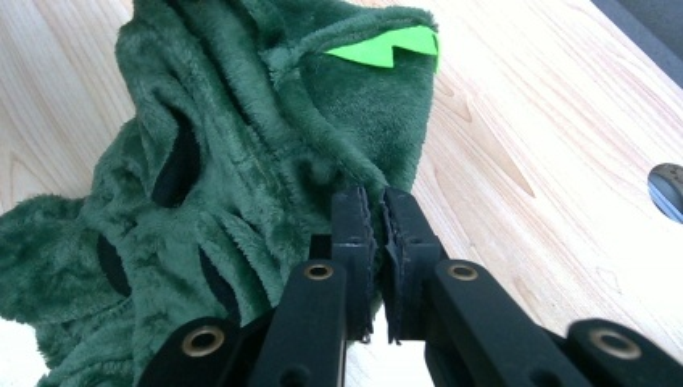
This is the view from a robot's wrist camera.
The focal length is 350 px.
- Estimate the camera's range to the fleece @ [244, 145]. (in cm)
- About 12.7 cm.
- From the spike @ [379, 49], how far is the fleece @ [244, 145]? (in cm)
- Estimated: 5.8 cm.
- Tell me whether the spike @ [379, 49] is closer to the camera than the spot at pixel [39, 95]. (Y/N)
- Y.
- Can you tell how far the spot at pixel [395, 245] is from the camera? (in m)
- It's about 0.082 m away.
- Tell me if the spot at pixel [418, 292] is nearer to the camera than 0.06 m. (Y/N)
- N.
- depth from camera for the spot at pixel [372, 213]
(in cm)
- It's roughly 10.1 cm from the lens.
